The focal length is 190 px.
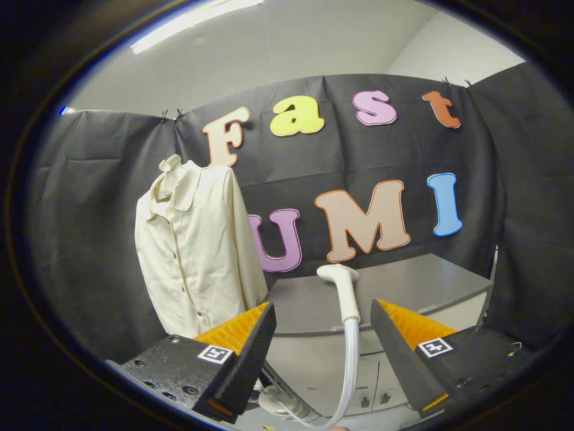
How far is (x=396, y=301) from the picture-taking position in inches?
12.91

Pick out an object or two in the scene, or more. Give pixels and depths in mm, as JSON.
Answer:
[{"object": "cream button-up shirt", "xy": [194, 252], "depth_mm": 416}, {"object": "grey cabinet", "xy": [415, 287], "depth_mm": 355}]

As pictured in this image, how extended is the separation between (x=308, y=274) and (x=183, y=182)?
0.578 metres

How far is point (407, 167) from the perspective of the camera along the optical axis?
23.70 inches

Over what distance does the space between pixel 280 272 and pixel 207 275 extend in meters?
0.393

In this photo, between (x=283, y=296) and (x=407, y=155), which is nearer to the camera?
(x=283, y=296)

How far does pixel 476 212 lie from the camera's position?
51.0 centimetres

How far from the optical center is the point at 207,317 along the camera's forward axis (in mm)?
399

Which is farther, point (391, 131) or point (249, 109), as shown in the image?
point (249, 109)

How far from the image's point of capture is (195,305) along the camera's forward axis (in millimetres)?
407

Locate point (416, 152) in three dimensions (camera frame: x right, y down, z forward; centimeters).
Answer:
(48.7, -29.0, 58.7)

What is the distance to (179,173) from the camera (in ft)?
1.491

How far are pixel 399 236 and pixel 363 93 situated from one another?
2.351 ft

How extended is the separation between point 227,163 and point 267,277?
0.579 metres

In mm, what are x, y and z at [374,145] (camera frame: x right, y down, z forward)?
(319, -313, 633)

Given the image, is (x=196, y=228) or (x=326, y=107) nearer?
(x=196, y=228)

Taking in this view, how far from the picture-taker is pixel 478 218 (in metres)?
0.504

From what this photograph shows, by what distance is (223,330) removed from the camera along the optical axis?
97 mm
